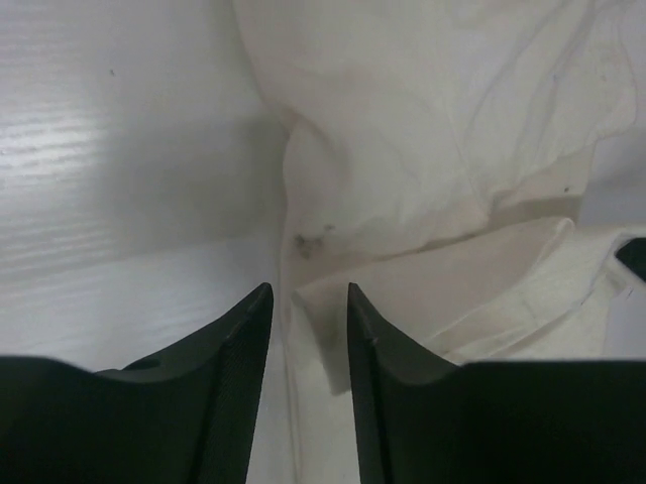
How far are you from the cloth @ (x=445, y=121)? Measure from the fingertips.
Roughly 0.100 m.

